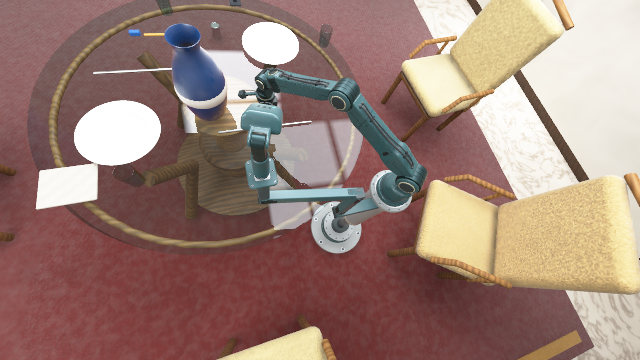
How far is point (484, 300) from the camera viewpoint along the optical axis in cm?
181.0

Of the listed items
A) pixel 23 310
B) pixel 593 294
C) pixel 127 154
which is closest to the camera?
pixel 127 154

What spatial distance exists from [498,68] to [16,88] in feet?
11.07

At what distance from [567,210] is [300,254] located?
1.45m

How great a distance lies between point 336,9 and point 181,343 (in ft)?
10.58

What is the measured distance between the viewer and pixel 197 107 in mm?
942

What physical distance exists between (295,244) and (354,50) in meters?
2.01

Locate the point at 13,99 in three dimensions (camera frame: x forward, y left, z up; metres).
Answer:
(1.668, 2.128, 0.559)

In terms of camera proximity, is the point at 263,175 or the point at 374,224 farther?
the point at 374,224

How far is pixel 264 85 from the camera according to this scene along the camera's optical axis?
81.4cm

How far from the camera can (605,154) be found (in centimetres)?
222.9

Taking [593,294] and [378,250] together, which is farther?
[593,294]

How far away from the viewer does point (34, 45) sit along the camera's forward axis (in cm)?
183.2

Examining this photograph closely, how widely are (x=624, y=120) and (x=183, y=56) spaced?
3.35m

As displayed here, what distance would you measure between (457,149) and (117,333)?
9.328 feet

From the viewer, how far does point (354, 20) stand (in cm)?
262.5

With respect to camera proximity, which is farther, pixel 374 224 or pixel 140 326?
pixel 374 224

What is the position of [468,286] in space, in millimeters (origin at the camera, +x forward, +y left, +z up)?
(1825, -1128, -809)

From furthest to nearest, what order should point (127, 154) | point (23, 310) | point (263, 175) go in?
point (23, 310) → point (127, 154) → point (263, 175)

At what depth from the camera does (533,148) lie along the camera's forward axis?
249.2cm

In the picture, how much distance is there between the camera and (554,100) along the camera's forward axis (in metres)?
2.52

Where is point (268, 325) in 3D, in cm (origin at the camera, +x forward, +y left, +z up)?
(149.2, 32.0, -90.4)

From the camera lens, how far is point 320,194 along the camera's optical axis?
67.8 centimetres
